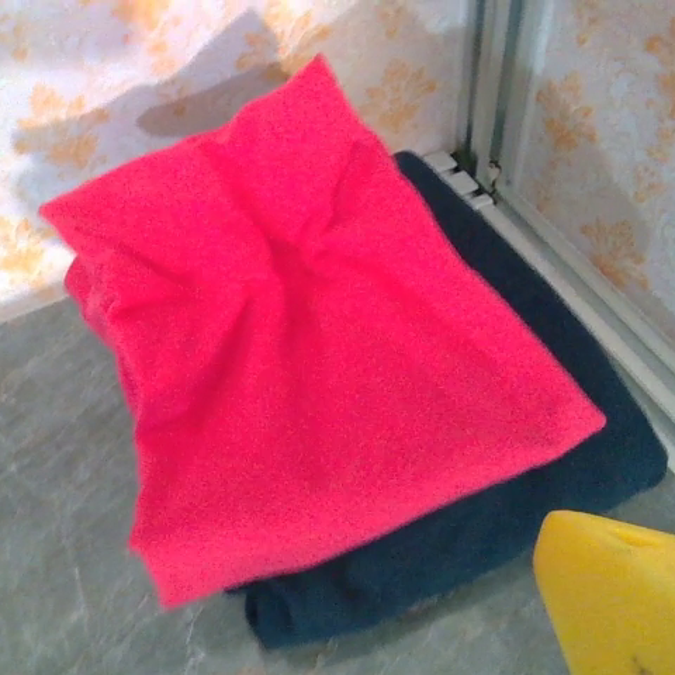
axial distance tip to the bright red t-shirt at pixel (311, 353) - 11.7cm
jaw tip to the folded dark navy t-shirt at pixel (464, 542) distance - 13.5cm
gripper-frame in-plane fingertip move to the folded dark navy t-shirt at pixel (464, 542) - 7.4cm to the right; 8.3cm down
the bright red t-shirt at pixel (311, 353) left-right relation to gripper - right
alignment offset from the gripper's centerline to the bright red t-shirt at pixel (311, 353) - 2.0cm to the right; 2.7cm down
